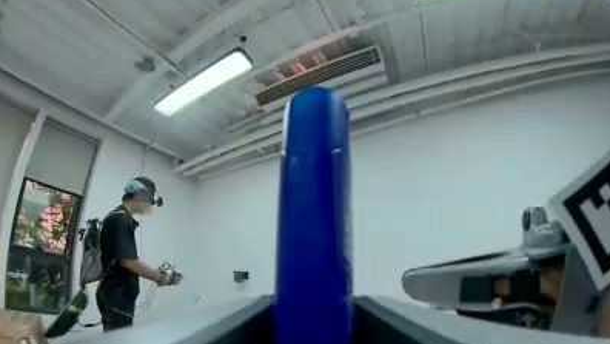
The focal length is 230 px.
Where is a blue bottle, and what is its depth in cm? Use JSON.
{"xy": [311, 296], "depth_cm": 7.3}
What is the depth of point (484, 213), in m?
1.788
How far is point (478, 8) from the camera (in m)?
1.463
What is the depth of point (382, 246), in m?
2.096
